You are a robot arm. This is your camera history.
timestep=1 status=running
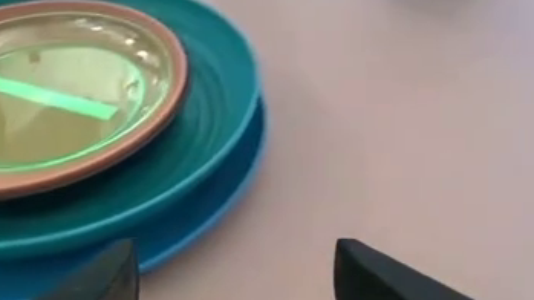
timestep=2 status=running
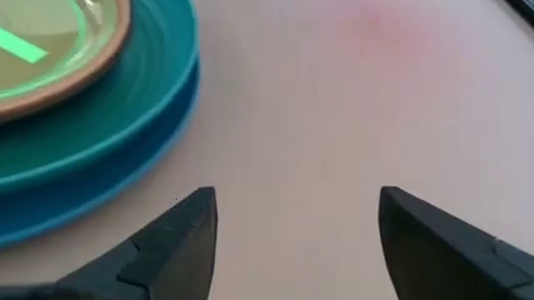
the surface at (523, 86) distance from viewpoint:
397 mm
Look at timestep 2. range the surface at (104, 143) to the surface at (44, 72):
73 mm
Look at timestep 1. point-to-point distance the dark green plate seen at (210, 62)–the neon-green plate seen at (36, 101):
108 mm
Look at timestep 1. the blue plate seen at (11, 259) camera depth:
186 mm
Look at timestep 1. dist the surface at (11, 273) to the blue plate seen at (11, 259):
10 mm
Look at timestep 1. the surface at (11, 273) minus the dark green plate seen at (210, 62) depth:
-120 mm
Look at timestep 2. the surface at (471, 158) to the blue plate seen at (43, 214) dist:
279 mm
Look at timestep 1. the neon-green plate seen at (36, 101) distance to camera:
280 mm
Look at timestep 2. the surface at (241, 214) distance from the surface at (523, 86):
329 mm
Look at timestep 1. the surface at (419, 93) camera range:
348 mm
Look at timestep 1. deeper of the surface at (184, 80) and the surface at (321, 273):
the surface at (184, 80)
